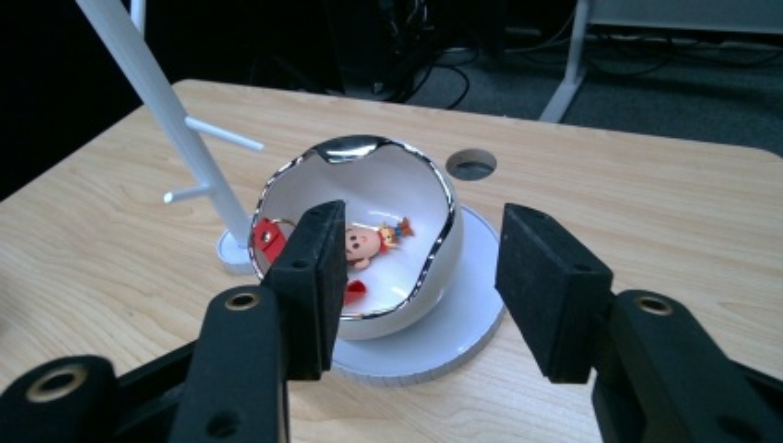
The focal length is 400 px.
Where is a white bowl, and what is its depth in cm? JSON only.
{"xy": [368, 170], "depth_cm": 30.2}
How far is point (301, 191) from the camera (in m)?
0.291
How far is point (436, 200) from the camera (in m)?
0.275
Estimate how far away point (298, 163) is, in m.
0.269
